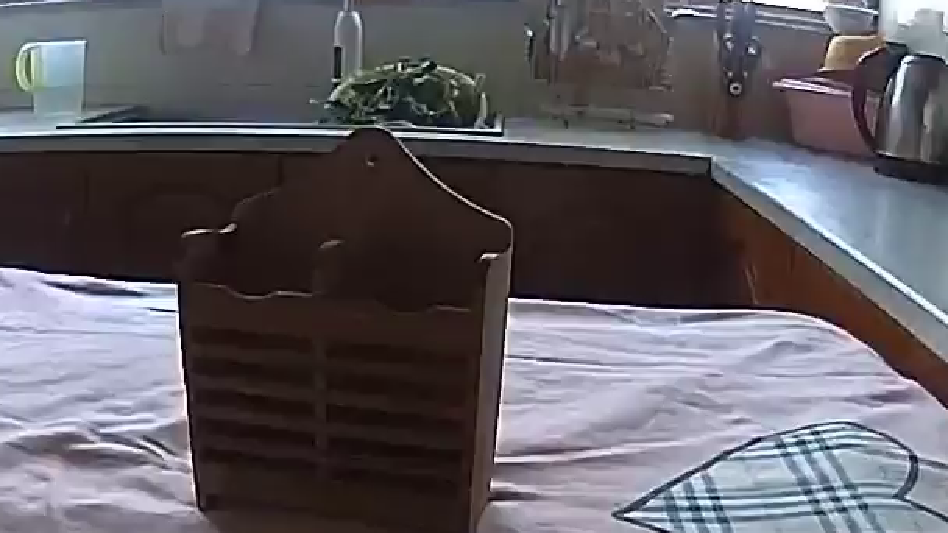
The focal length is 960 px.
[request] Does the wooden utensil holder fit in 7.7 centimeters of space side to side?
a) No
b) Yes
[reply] a
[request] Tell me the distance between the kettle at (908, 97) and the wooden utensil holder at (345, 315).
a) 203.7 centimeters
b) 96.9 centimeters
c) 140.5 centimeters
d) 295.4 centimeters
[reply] c
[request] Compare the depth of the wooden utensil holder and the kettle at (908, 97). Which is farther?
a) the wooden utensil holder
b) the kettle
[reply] b
